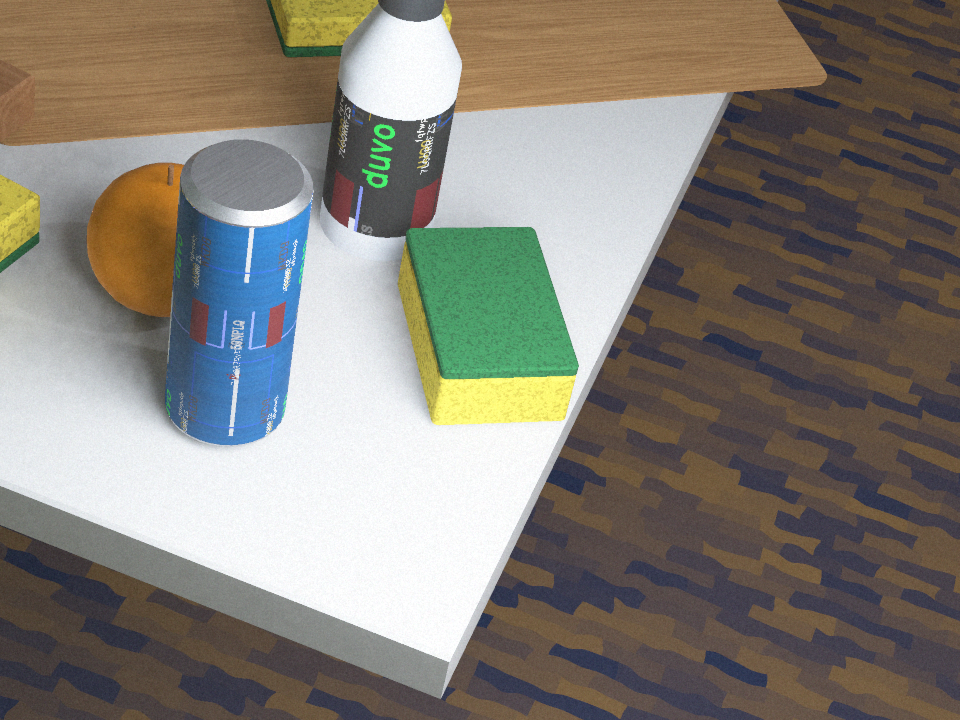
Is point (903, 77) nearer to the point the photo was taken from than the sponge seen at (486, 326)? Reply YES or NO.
NO
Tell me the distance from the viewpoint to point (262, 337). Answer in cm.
84.6 cm
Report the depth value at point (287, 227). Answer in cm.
81.0 cm
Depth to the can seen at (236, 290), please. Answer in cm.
82.4 cm
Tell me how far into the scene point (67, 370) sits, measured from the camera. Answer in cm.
91.0 cm
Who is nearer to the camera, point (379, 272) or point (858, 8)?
Point (379, 272)
